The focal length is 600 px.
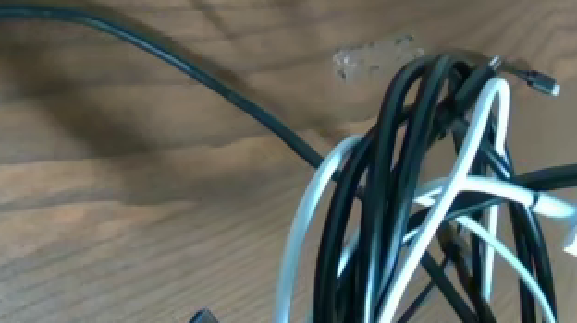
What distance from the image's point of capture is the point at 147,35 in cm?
22.3

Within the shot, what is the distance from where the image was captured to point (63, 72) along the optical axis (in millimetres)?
200

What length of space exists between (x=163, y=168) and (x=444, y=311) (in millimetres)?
225

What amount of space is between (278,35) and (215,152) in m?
0.065

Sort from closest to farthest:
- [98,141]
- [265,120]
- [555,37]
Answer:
[98,141]
[265,120]
[555,37]

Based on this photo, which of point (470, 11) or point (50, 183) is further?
point (470, 11)

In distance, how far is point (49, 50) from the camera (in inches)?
7.74

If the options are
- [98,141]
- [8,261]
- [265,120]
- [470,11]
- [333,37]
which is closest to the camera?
[8,261]

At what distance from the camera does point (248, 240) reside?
0.260 metres

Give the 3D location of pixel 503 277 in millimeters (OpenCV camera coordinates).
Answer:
(153, 83, 432)

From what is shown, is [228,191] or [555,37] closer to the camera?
[228,191]

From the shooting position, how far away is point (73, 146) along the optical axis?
0.202 m

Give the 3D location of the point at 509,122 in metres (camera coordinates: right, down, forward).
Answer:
(0.159, -0.028, 0.441)

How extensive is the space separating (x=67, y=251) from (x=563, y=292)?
0.445 meters

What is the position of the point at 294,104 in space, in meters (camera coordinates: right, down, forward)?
(0.003, -0.027, 0.280)

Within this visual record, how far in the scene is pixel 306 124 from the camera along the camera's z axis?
0.937 ft

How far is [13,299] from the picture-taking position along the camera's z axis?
188mm

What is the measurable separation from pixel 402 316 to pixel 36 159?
0.227 metres

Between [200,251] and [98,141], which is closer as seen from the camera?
[98,141]

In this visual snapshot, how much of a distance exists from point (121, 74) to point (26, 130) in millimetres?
40

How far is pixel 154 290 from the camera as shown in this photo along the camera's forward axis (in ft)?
0.741

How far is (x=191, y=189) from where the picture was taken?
0.781 feet

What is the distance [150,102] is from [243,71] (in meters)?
0.049
